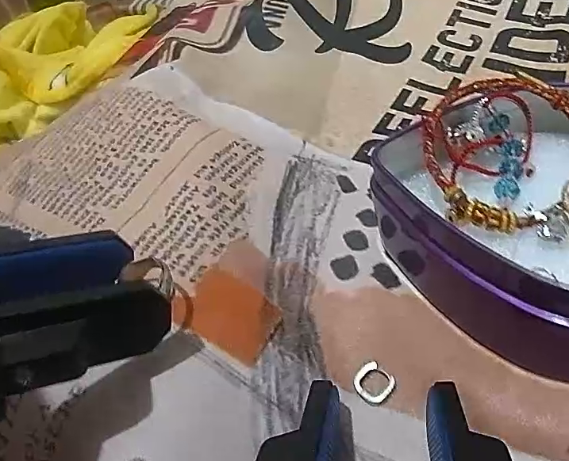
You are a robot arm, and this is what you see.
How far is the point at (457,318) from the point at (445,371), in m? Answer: 0.015 m
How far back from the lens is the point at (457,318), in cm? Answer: 12.6 cm
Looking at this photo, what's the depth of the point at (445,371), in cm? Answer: 12.2 cm
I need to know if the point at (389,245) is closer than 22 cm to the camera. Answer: Yes
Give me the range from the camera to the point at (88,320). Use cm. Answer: 10.0 cm
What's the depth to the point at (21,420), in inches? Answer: 4.6 in
